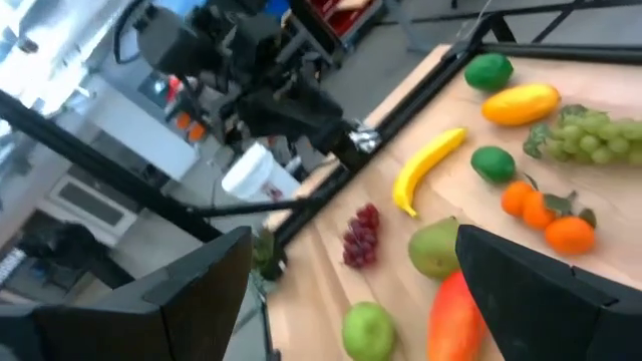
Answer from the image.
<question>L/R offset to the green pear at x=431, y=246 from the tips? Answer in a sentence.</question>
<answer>To line the gripper up with the green pear at x=431, y=246, it needs to move 5.1in to the right.</answer>
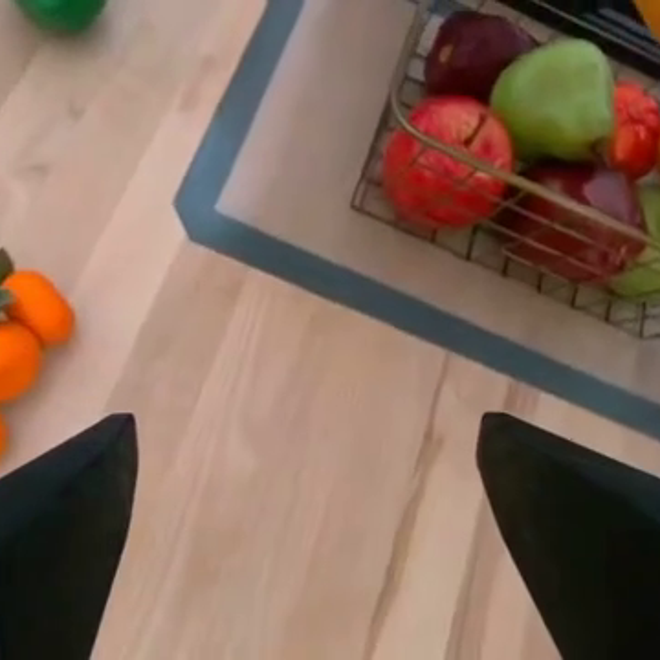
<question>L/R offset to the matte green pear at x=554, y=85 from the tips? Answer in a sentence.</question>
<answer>To line the gripper up with the matte green pear at x=554, y=85, it needs to move 6.7in to the right.</answer>
